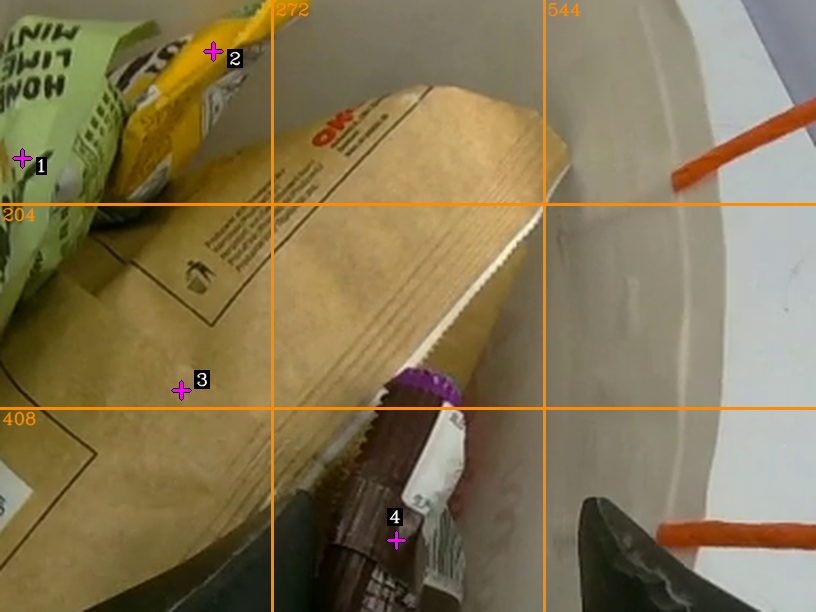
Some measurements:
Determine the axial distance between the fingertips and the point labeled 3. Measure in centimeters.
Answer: 3.0 cm
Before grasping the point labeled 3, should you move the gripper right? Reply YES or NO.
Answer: NO
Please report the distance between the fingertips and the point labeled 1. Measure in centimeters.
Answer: 10.4 cm
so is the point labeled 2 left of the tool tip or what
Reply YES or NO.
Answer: YES
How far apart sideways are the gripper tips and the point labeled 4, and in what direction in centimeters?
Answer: Left: 0.9 cm
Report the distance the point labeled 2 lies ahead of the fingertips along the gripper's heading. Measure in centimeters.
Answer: 10.3 cm
